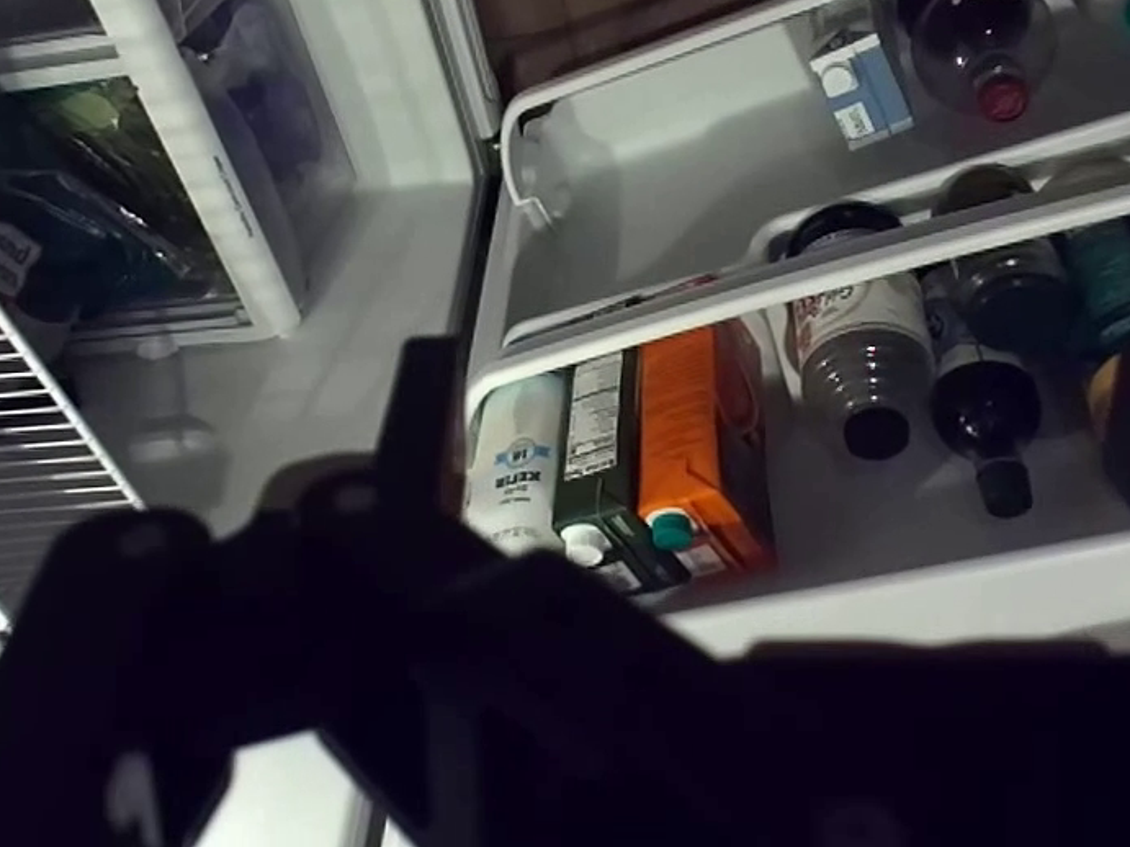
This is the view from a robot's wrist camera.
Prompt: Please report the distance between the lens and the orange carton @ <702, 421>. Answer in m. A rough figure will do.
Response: roughly 0.79 m

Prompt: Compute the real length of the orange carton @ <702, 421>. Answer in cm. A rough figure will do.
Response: roughly 17 cm

